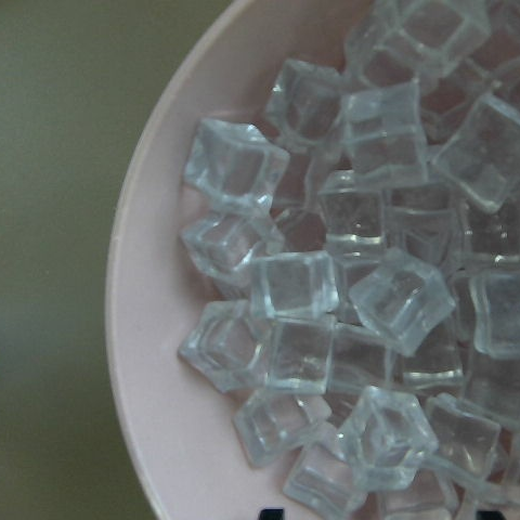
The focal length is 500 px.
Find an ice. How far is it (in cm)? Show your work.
Position in the image: (234, 165)
Endpoints: (190, 153), (279, 182)
Span in the image = √((279 - 190)² + (182 - 153)²) = 94 px
True span ≈ 2.9 cm
Depth = focal length · true span / span in the image = 500 · 2.9 / 94 = 15.4 cm
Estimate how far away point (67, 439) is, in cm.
26.3
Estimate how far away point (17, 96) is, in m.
0.29
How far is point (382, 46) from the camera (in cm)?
15.3
